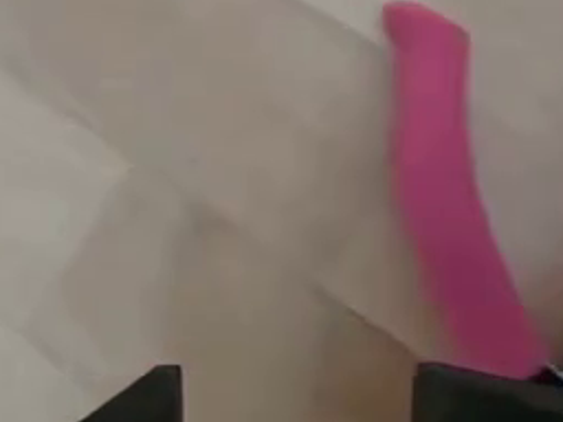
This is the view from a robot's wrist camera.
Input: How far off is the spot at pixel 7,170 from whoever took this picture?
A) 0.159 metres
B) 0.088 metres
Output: A
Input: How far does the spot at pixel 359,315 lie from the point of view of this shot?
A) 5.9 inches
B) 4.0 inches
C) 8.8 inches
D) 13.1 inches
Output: A
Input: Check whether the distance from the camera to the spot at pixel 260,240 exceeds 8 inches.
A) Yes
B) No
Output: B
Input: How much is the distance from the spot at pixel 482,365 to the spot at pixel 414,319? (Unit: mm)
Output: 18 millimetres
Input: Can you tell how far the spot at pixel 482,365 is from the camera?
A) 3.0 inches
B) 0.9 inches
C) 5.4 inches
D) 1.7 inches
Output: C
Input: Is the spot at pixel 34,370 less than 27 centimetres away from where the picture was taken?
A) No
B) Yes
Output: B
